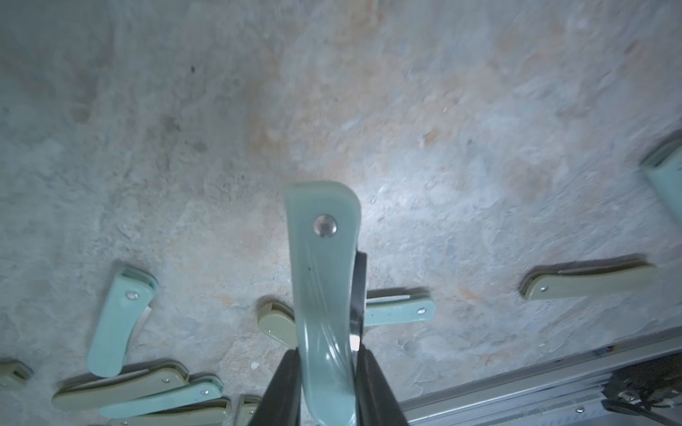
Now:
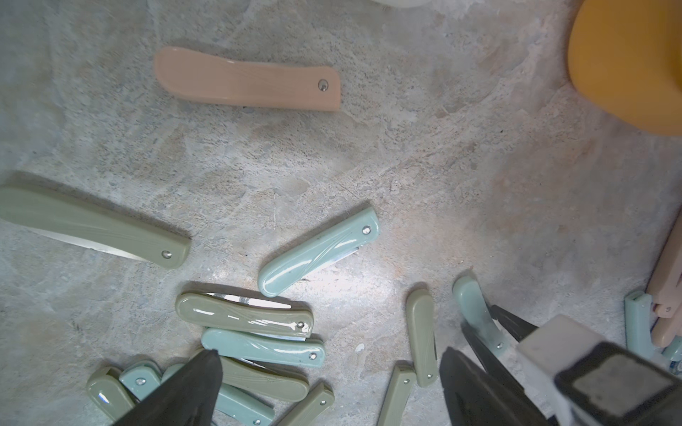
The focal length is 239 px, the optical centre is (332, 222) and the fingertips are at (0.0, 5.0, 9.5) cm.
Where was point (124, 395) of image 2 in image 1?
out of view
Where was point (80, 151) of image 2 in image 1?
out of view
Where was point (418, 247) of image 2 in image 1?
[225, 269]
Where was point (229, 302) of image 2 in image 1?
[95, 387]
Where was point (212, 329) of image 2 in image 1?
[102, 407]
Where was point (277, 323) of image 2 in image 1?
[147, 386]
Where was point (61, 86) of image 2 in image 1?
out of view
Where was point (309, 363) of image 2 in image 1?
[205, 398]
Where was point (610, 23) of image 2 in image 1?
out of view
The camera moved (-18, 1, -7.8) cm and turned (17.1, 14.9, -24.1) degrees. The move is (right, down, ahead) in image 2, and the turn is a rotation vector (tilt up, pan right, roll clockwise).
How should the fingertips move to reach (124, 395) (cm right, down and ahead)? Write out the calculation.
In image 1: out of view, so can't triangulate
Depth: about 17.3 cm
Right of the camera: about -15.2 cm
Down from the camera: about 11.8 cm
Offset = (right, down, depth) - fingertips = (-15.2, 11.8, 17.3) - (0.0, 5.0, 9.5) = (-15.2, 6.8, 7.8) cm
Between the fingers? no
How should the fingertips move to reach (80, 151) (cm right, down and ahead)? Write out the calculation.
In image 1: out of view, so can't triangulate
Depth: about 13.3 cm
Right of the camera: about -14.1 cm
Down from the camera: about -3.7 cm
Offset = (right, down, depth) - fingertips = (-14.1, -3.7, 13.3) - (0.0, 5.0, 9.5) = (-14.1, -8.7, 3.8) cm
Between the fingers? no
